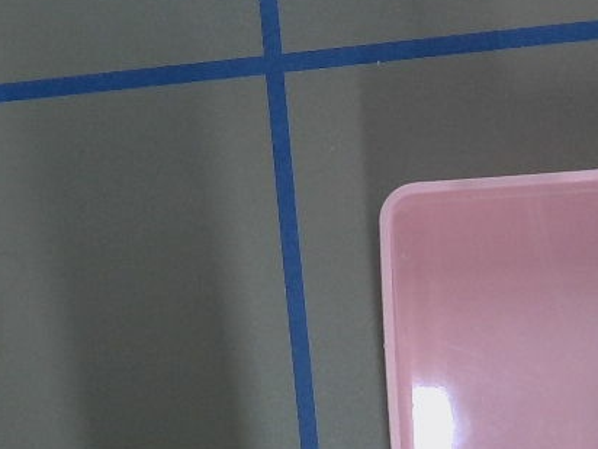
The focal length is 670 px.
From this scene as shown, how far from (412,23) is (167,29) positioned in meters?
0.134

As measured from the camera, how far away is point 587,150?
36.2cm

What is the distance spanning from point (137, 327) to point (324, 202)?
128 millimetres

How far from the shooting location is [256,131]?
37.3 cm

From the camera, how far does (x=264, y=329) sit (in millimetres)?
379

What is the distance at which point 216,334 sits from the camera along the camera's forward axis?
14.99 inches

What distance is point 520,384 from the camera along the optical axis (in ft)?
1.209

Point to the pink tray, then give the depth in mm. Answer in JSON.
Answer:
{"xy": [526, 365], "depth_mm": 368}

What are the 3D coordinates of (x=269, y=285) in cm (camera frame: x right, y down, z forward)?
(-1.7, 3.4, 37.7)

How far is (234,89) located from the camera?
372mm

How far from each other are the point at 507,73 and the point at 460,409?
0.186m

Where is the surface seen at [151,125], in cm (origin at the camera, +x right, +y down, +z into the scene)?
(-8.2, -5.5, 37.6)

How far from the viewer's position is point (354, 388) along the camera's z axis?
37.7 centimetres

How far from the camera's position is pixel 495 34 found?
1.186 ft

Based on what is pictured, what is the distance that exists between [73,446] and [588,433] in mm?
292

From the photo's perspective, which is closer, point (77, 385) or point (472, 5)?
point (472, 5)
